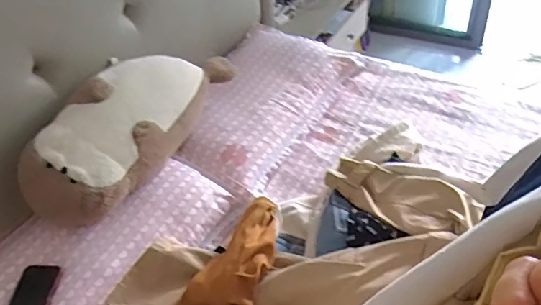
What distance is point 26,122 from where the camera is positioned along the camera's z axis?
104.4 cm

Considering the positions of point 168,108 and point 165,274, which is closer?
point 165,274

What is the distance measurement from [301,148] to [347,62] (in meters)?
0.36

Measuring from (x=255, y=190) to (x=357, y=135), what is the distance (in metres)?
0.36

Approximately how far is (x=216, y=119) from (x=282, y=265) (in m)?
0.48

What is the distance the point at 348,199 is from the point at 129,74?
58.0cm

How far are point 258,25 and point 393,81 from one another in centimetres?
51.5

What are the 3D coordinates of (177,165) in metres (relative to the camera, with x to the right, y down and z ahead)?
(-0.233, 0.032, 1.209)

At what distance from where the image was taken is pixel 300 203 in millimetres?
1166

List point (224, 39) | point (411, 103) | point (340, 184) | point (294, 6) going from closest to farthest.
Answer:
point (340, 184), point (411, 103), point (224, 39), point (294, 6)

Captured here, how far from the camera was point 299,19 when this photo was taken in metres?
1.95

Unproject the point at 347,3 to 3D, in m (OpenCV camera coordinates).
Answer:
(0.329, -0.640, 2.070)

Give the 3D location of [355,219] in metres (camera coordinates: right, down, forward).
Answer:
(0.172, 0.136, 0.985)

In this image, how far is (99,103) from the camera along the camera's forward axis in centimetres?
105.0

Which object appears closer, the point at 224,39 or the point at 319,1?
the point at 224,39

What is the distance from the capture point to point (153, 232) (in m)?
1.06

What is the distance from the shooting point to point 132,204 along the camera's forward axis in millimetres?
1095

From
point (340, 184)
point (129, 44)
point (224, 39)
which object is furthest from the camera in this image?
point (224, 39)

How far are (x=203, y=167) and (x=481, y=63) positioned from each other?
1788 mm

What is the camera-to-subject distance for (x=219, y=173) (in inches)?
47.17

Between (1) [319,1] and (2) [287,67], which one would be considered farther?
(1) [319,1]

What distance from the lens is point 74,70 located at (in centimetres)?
110.8

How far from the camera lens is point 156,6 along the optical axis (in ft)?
4.57
